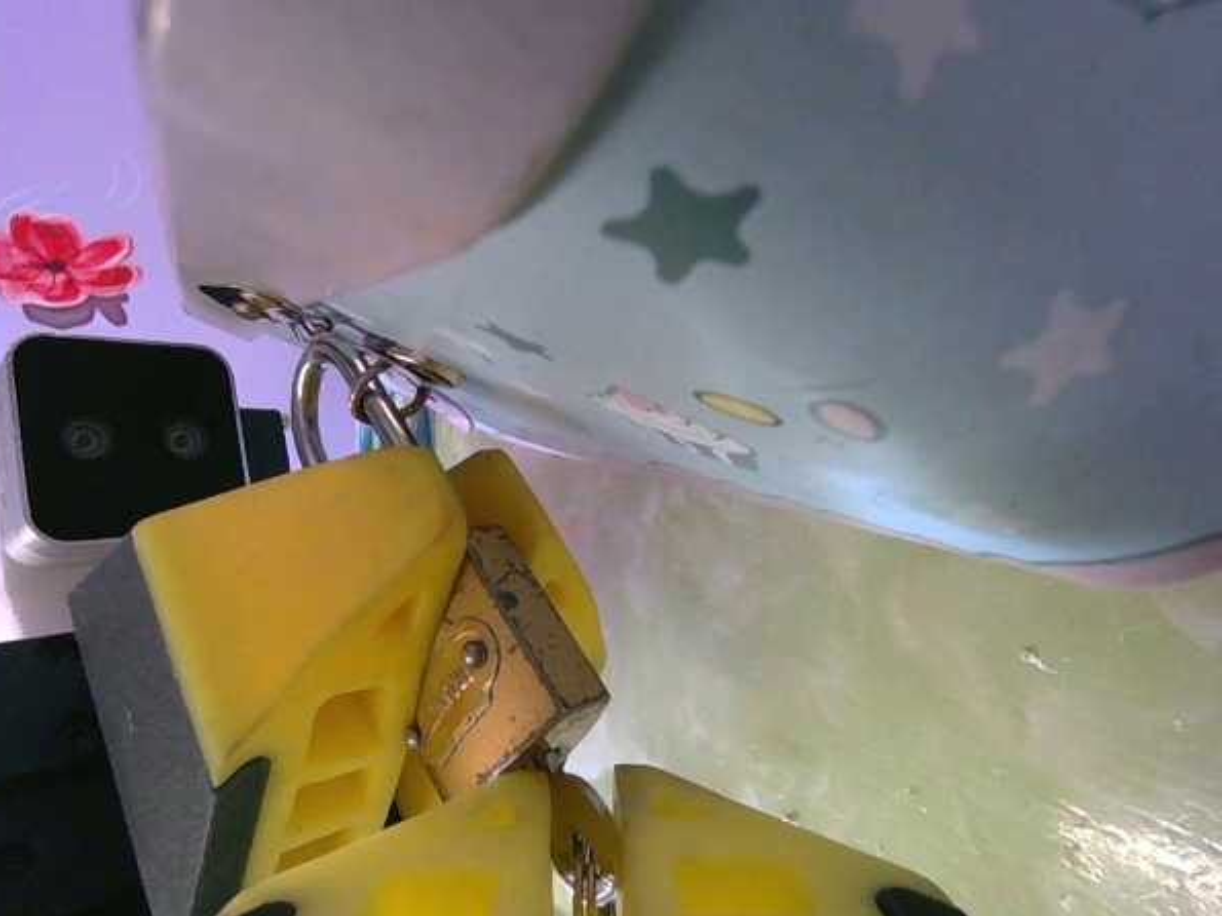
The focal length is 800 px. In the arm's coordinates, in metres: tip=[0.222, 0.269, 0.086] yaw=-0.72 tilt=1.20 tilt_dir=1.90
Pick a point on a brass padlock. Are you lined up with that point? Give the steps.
Brass padlock: at (504, 668)
Spot straight below the gripper: (1031, 727)
Gap right in the picture ≈ 0.002 m
Gap up in the picture ≈ 0.018 m
Picture right, in the arm's axes = (cos(yaw), sin(yaw)) = (cos(-0.72), sin(-0.72)) = (0.752, -0.659)
Picture up, in the arm's axes = (-sin(yaw), cos(yaw)) = (0.659, 0.752)
Move = gap right · picture right + gap up · picture up = 0.002 · (0.752, -0.659) + 0.018 · (0.659, 0.752) = (0.013, 0.012) m
Goal = tip + move = (0.222, 0.269) + (0.013, 0.012) = (0.235, 0.281) m
Length of the move = √(0.013² + 0.012²) = 0.018 m
Lined up (within 0.02 m)? 0.018 < 0.02, so yes
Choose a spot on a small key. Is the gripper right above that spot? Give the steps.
Small key: at (578, 818)
Spot straight below the gripper: (1031, 727)
Gap right in the picture ≈ 0.006 m, after correcting for the viewing angle (in raw pixels, the point is left of the landing spot)
Gap up in the picture ≈ 0.001 m
Picture right, in the arm's axes = (cos(yaw), sin(yaw)) = (cos(-0.72), sin(-0.72)) = (0.752, -0.659)
Picture up, in the arm's axes = (-sin(yaw), cos(yaw)) = (0.659, 0.752)
Move = gap right · picture right + gap up · picture up = 0.006 · (0.752, -0.659) + 0.001 · (0.659, 0.752) = (0.005, -0.003) m
Goal = tip + move = (0.222, 0.269) + (0.005, -0.003) = (0.227, 0.266) m
Length of the move = √(0.005² + (-0.003)²) = 0.006 m
Lined up (within 0.02 m)? 0.006 < 0.02, so yes
